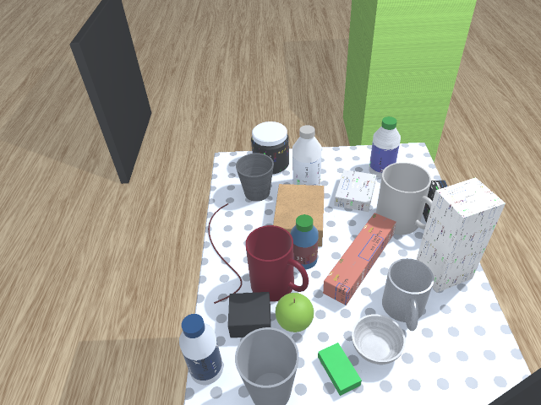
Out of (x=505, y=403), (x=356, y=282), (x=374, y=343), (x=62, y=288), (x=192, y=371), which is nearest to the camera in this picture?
(x=505, y=403)

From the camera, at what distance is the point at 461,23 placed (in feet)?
5.839

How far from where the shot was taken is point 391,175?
870 millimetres

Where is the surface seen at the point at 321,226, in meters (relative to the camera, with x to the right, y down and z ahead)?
(0.096, 0.045, 0.828)

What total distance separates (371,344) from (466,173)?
1.859 meters

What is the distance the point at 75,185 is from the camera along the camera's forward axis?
2.384m

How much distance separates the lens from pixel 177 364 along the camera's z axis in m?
1.612

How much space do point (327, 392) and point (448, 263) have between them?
279 mm

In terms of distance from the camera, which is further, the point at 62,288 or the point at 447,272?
the point at 62,288

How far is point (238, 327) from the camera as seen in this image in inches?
27.55

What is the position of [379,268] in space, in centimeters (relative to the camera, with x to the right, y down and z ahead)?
(20.0, 12.1, 80.9)

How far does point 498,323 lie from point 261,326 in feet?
1.259

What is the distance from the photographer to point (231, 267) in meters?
0.823

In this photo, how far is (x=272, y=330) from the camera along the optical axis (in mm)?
610

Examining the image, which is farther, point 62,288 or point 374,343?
point 62,288

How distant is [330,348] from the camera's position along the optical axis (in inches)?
26.78

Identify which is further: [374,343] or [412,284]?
[412,284]

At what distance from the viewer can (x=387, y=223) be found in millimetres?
839

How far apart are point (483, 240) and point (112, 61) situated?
2.036 meters

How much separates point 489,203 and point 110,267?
1.688 metres

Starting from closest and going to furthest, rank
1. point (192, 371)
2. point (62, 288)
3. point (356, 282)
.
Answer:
point (192, 371) → point (356, 282) → point (62, 288)

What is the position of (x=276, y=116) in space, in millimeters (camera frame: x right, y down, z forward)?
(40, -545, 2785)

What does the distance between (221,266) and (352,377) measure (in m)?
0.312
